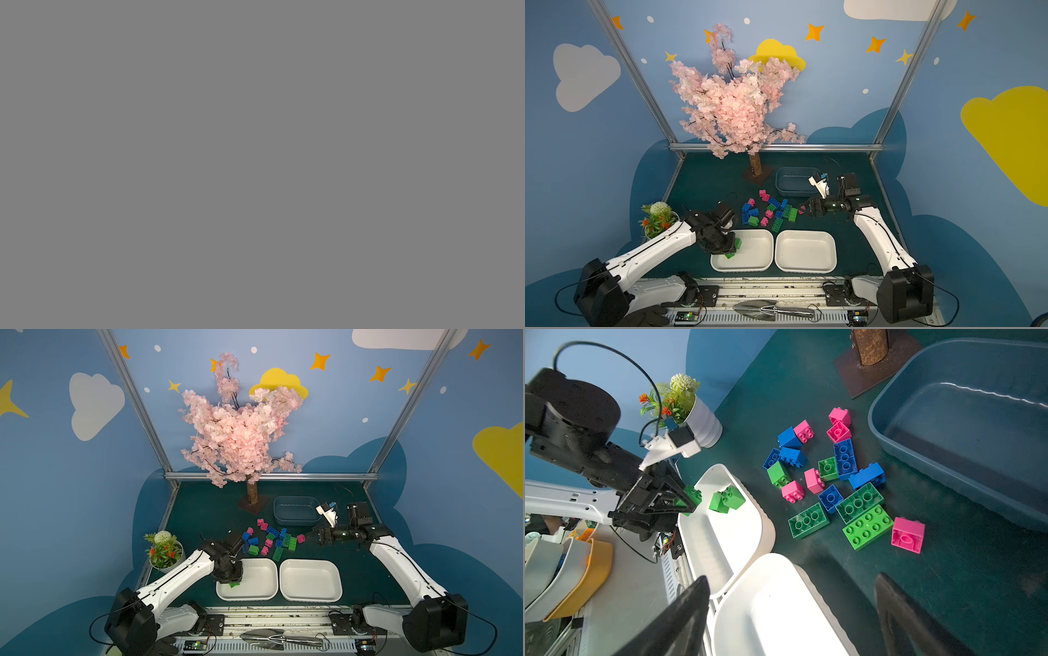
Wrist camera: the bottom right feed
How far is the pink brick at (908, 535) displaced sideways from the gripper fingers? Right 0.149 m
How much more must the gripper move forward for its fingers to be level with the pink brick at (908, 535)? 0.108 m
